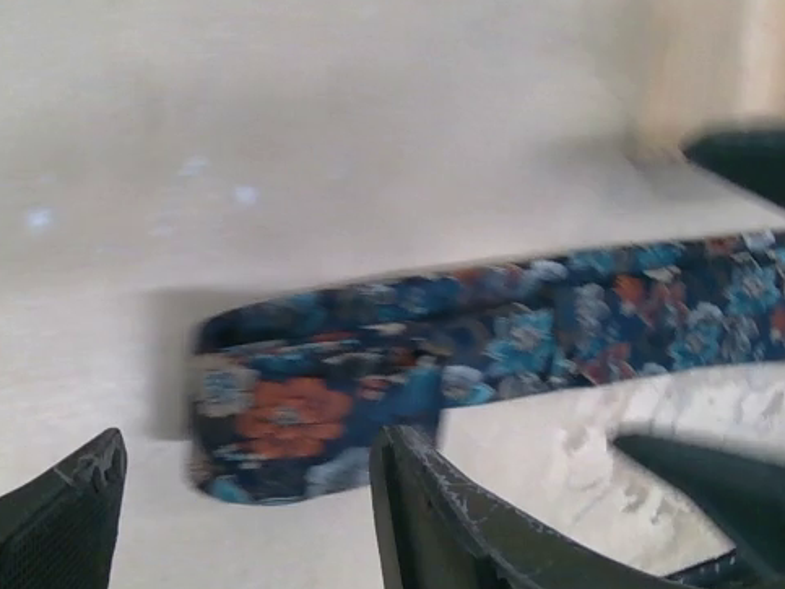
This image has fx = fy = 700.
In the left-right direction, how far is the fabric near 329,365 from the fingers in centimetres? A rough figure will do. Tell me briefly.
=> Roughly 2 cm to the right for the fabric near 329,365.
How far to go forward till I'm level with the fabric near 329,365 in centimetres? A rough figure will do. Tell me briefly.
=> 6 cm along the approach axis.
